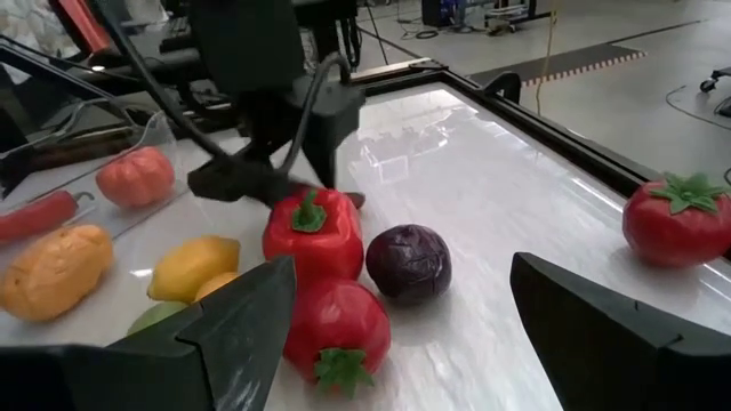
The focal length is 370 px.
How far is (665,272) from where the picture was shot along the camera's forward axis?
281 mm

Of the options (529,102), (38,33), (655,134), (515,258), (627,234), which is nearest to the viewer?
(515,258)

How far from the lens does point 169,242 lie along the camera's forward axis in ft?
1.276

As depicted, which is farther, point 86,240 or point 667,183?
point 86,240

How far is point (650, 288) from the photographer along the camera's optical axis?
0.271 meters

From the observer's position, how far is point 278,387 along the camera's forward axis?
245 millimetres

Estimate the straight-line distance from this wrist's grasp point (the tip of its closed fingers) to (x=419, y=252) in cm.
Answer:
15.5

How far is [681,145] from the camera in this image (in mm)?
1827

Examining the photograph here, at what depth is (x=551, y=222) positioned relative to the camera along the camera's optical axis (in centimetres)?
34.1

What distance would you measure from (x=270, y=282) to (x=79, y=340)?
313mm

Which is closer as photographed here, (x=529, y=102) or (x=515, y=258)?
(x=515, y=258)

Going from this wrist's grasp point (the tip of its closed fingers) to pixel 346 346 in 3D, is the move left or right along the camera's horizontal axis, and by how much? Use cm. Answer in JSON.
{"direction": "left", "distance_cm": 2.4}

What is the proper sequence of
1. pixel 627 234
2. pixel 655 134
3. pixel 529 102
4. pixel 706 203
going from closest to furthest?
pixel 706 203, pixel 627 234, pixel 655 134, pixel 529 102

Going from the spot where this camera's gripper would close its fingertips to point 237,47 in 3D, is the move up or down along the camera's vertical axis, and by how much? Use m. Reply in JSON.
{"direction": "up", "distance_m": 0.114}

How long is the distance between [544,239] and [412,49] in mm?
3547

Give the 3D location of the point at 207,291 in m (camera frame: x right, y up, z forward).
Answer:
(-0.113, -0.057, 0.256)

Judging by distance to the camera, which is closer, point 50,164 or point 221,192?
point 221,192

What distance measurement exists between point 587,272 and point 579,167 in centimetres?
16.1

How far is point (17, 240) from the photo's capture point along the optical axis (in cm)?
37.7

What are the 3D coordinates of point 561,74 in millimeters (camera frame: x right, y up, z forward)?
(1375, 972, 2694)

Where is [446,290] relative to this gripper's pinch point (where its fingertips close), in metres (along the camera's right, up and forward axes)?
(0.044, -0.042, 0.165)

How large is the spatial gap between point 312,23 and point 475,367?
96.4 cm

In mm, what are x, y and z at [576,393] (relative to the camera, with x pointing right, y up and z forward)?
(44, -40, 79)

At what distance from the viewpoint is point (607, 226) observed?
32.8cm

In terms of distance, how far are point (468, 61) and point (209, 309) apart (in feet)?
11.026

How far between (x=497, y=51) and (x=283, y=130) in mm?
3374

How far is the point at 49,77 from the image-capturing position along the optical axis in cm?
52.9
